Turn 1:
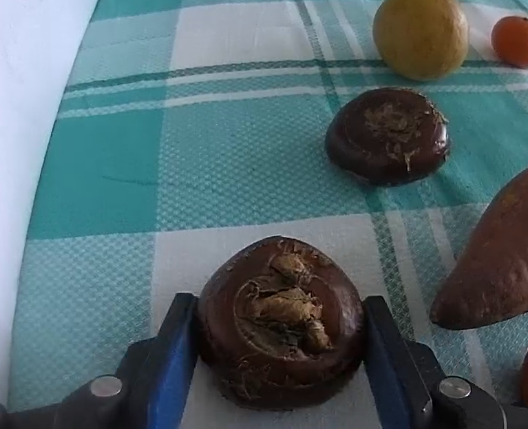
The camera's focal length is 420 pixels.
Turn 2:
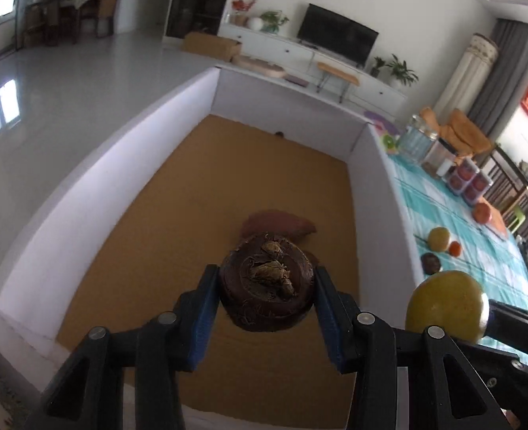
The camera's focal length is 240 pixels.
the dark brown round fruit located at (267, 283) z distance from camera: 4.0 in
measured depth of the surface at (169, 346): 2.7 in
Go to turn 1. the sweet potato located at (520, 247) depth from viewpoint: 4.1 in
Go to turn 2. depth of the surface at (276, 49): 91.7 in
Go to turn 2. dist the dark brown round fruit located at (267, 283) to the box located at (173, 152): 11.4 in
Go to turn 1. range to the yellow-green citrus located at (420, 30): 6.7 in
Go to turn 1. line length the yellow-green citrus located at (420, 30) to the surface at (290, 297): 5.5 in
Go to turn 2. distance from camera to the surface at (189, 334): 2.9 in
